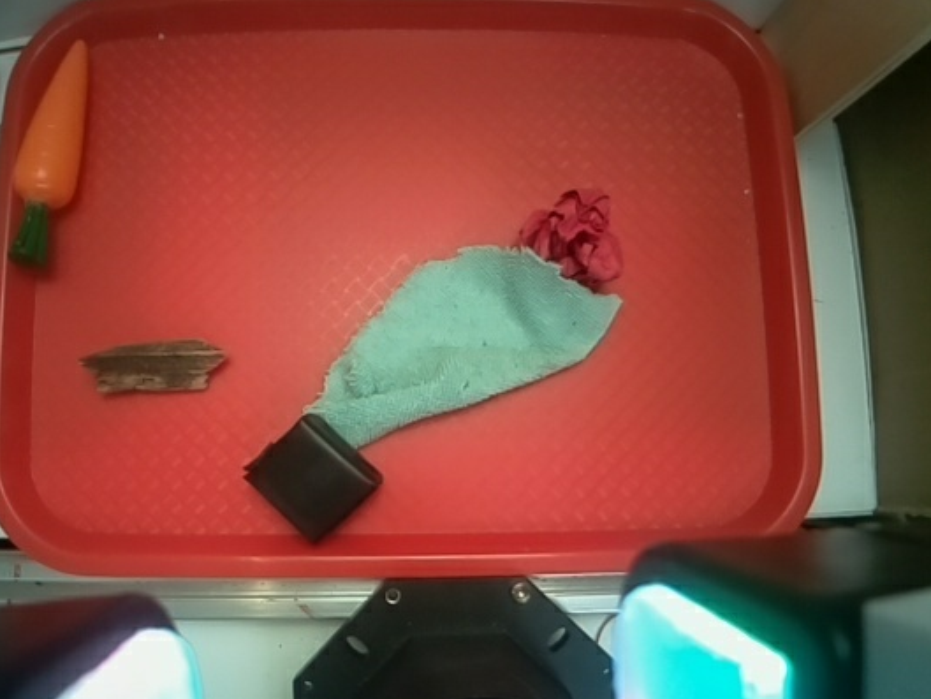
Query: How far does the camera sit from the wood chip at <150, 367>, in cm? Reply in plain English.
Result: The range from the camera to the wood chip at <150, 367> is 27.2 cm.
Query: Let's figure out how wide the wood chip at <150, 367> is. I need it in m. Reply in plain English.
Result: The physical width of the wood chip at <150, 367> comes out to 0.023 m.
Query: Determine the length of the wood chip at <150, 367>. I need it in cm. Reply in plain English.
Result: Measured along its longest side, the wood chip at <150, 367> is about 6.3 cm.
